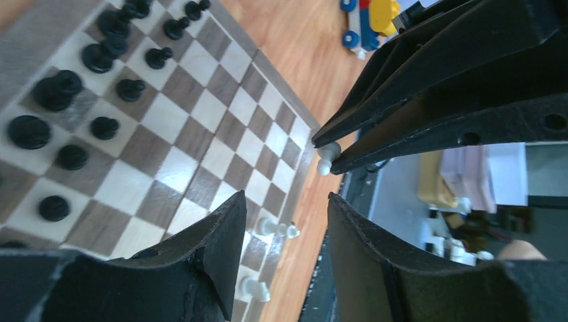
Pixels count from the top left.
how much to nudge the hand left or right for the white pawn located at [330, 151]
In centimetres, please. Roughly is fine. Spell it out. Right: three centimetres
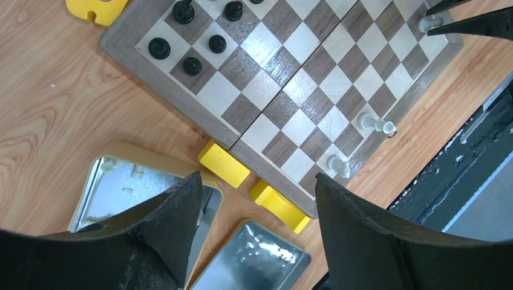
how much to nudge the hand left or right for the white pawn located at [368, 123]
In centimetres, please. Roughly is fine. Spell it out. Right: twelve centimetres
